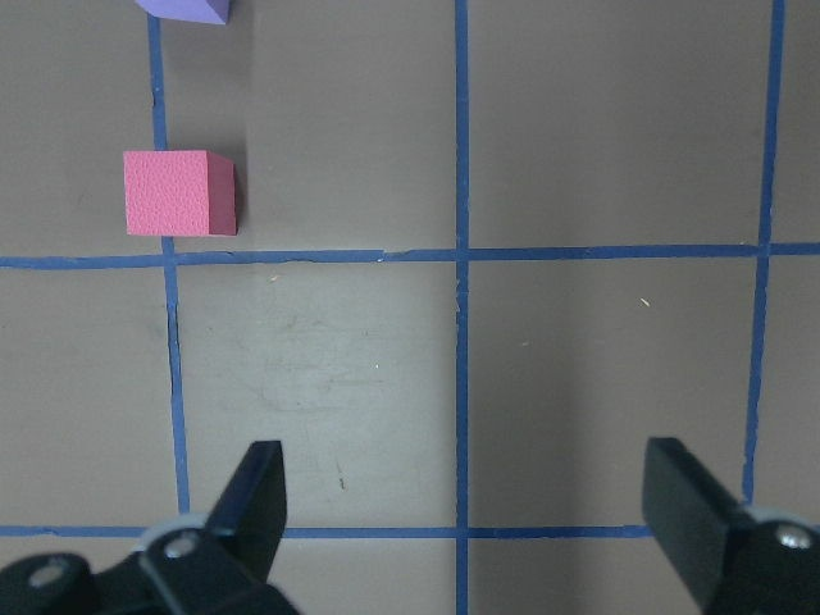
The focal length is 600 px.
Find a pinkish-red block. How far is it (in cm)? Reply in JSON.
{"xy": [177, 191], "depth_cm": 42.6}
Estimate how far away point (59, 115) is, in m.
0.481
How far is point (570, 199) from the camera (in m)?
0.478
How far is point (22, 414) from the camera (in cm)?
51.2
